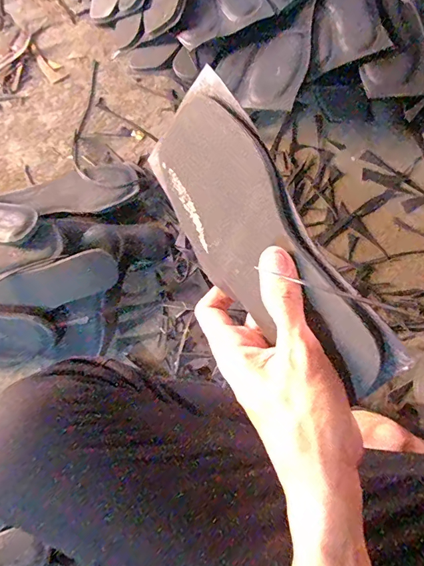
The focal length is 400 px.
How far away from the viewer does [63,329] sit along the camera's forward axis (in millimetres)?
656

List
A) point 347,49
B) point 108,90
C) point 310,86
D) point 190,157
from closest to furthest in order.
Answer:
point 190,157
point 347,49
point 310,86
point 108,90

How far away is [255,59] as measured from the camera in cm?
64.5

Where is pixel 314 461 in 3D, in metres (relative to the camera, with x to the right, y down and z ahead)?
(0.056, 0.093, 0.217)

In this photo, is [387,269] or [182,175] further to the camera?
[387,269]

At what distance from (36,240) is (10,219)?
4.9cm

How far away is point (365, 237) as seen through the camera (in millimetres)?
648

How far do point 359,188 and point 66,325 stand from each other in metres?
0.532

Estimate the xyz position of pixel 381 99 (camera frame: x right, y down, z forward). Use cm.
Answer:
(29.7, -32.1, 62.5)

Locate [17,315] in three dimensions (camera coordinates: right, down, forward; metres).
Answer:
(-0.280, 0.041, 0.643)

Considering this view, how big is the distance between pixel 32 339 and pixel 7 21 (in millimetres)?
644

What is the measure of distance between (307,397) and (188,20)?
0.689 m

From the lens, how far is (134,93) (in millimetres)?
742

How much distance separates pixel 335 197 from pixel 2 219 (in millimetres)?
532

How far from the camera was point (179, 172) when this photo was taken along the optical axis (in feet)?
1.012

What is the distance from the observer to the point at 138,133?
72.8cm

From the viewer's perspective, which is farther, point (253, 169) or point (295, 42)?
point (295, 42)

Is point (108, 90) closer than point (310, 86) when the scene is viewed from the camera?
No

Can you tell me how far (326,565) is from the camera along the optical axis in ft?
0.738

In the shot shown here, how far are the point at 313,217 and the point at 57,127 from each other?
507mm

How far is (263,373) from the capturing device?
24.5 cm

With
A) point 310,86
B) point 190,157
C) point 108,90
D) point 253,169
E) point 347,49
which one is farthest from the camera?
point 108,90

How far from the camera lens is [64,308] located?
0.652 meters
